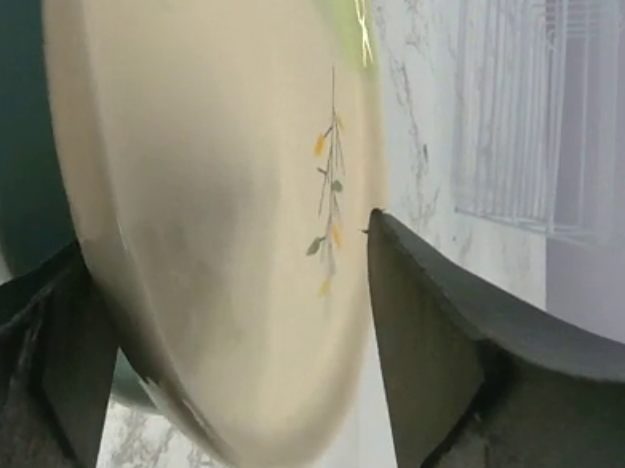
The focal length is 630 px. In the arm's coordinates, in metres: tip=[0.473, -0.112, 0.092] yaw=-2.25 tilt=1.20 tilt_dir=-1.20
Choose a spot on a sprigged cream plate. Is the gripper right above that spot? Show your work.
Sprigged cream plate: pixel (235, 243)
Where the gripper would land: (206, 225)
Gap right in the image ~ 0.016 m
Gap up in the image ~ -0.006 m
Image right, in the arm's axes = (cos(yaw), sin(yaw)) = (cos(-2.25), sin(-2.25)) = (-0.628, -0.778)
Image up, in the arm's axes = (-sin(yaw), cos(yaw)) = (0.778, -0.628)
Move = gap right * image right + gap up * image up = 0.016 * (-0.628, -0.778) + (-0.006) * (0.778, -0.628) = (-0.015, -0.009) m
Target = tip + move = (0.473, -0.112) + (-0.015, -0.009) = (0.458, -0.121) m
Distance to move = sqrt((-0.015)**2 + (-0.009)**2) = 0.017 m
Lined up (within 0.02 m)? 0.017 < 0.02, so yes
